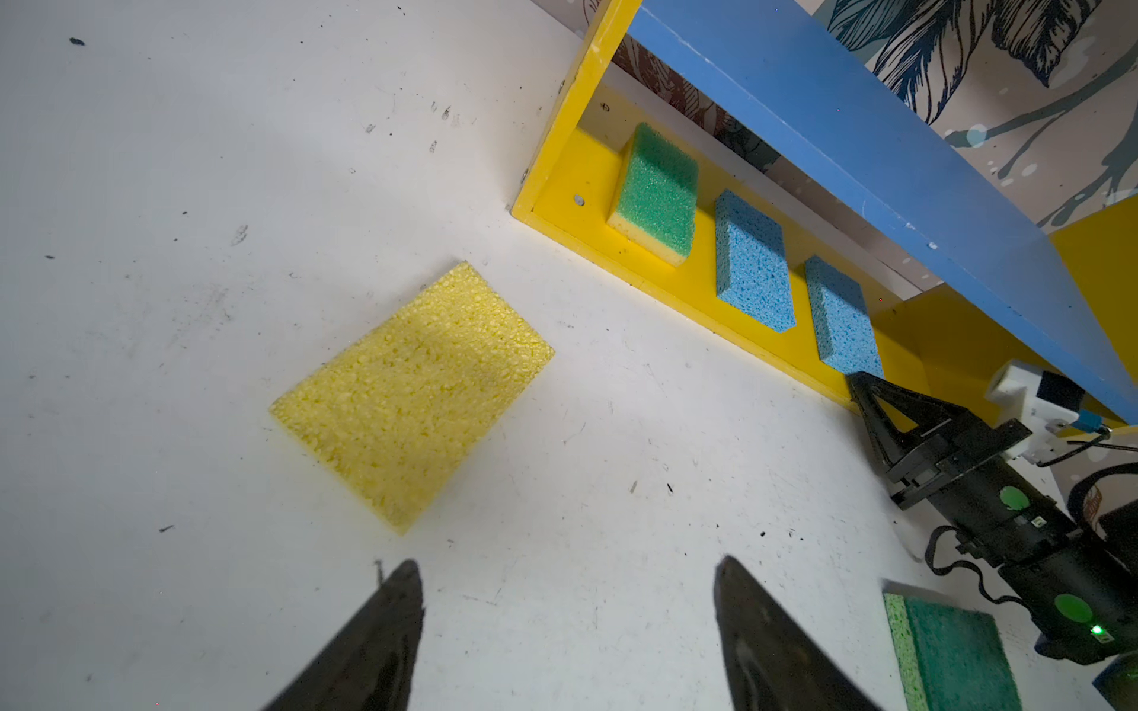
- If the image centre were the origin and the x-axis pointed left, would the green-topped foam sponge at pixel <946, 640>'s x value be negative or positive?
= negative
- If you ran a tape measure from the lens to each object, which of the green-topped foam sponge at pixel <946, 640> or the pale sponge at pixel <393, 413> would give the larger reading?
= the green-topped foam sponge
- If this image were rotated 180 degrees, on which side of the blue sponge at pixel <753, 277> would the green-topped foam sponge at pixel <946, 640> be, left or right?
= left
- For the green sponge at pixel <654, 205> to have a smaller x coordinate than the pale sponge at pixel <393, 413>, which way must the x-axis increase across the image: right or left?
= left
- Which direction, left or right, would the pale sponge at pixel <393, 413> need to go to end up on the other side of the green sponge at pixel <654, 205> as seen by the camera?
= right
- Suppose the lens is sharp at the distance of the pale sponge at pixel <393, 413>. Is the blue sponge at pixel <753, 277> blurry from being behind the focus or in front of the focus?
= behind the focus
